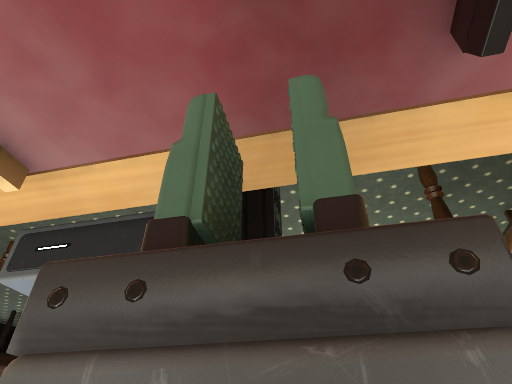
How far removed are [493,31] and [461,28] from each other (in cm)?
2.4

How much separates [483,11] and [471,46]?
0.058 ft

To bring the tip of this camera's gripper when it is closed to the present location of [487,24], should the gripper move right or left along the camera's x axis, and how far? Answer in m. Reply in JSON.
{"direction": "right", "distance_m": 0.097}

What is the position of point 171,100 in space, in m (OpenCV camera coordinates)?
(-0.054, -0.058, 0.220)

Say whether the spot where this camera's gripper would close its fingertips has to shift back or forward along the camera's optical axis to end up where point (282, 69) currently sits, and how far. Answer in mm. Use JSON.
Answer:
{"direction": "forward", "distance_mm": 73}

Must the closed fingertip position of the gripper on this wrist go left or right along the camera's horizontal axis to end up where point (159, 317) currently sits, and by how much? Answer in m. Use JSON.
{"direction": "left", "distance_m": 0.021}

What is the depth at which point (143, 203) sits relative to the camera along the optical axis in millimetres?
326

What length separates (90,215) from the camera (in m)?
1.847

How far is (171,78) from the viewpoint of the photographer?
0.207 meters

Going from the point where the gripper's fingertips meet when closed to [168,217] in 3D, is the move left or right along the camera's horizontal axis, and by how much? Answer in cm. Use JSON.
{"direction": "left", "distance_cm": 2.5}

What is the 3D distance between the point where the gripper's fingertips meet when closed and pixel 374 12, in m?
0.100

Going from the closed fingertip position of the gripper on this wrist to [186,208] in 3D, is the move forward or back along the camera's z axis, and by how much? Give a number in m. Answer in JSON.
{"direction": "back", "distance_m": 0.042}

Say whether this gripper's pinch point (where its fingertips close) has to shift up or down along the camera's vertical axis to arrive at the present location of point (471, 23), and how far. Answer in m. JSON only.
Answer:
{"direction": "up", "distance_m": 0.054}

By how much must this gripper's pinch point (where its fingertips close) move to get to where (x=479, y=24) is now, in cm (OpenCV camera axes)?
(9.7, -5.0, 2.5)

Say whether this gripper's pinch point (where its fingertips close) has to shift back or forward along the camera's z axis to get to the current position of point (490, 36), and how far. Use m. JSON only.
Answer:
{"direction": "forward", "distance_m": 0.021}

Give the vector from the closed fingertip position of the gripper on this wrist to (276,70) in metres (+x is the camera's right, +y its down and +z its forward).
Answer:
(0.009, -0.047, 0.074)

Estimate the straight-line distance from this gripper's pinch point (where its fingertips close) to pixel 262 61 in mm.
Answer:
85

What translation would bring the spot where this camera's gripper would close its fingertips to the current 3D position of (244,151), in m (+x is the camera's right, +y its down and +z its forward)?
(-0.012, -0.007, 0.140)

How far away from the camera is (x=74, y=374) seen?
0.061 metres
